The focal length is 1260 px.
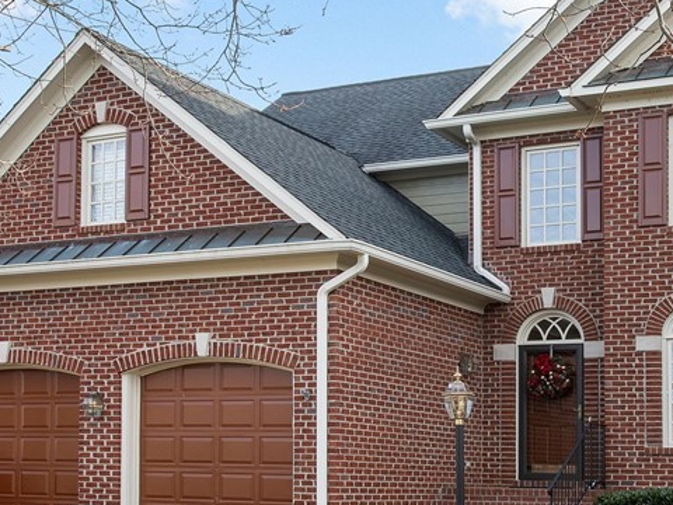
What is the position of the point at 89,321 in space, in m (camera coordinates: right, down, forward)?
(-3.16, 0.90, 16.74)

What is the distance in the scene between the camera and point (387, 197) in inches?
743

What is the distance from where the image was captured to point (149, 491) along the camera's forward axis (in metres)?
16.2

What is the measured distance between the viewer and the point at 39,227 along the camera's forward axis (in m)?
17.7

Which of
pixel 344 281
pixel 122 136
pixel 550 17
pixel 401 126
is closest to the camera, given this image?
pixel 550 17

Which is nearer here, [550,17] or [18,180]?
[550,17]

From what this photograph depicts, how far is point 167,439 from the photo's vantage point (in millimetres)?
16151

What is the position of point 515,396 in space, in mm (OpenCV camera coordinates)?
(2501, 2017, 17524)

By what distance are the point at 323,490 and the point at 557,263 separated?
199 inches

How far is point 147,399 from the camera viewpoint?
53.6 ft

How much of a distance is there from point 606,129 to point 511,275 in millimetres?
2532

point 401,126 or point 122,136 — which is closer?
point 122,136

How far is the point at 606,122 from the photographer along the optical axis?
16.6 m

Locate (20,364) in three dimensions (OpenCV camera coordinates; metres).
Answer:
(-4.16, 1.48, 17.32)

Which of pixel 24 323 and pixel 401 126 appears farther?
pixel 401 126

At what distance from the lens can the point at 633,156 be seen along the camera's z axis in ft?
53.6

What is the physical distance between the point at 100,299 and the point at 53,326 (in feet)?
2.68

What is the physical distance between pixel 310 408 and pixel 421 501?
245 cm

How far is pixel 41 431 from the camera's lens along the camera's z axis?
1725 centimetres

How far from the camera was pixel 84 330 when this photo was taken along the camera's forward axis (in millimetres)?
16742

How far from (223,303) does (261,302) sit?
0.56 m

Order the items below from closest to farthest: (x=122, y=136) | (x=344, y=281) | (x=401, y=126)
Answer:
(x=344, y=281) → (x=122, y=136) → (x=401, y=126)

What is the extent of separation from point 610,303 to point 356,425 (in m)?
3.93
